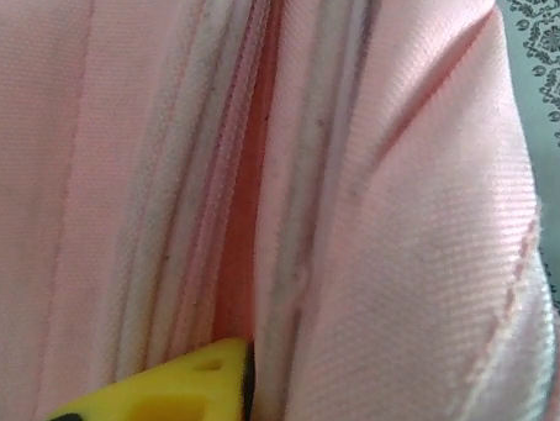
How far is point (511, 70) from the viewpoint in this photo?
60.4 centimetres

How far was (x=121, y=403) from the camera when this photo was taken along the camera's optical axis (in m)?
0.069

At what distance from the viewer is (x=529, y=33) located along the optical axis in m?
0.573

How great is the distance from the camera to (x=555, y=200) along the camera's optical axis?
63.4cm

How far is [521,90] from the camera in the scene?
606 mm

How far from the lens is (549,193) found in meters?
0.636

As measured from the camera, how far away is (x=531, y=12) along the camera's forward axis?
0.562 meters

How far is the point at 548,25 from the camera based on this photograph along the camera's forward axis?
55.6 cm

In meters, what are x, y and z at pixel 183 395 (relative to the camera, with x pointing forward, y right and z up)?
(0.072, -0.014, -0.027)

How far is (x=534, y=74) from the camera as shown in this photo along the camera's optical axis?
588mm
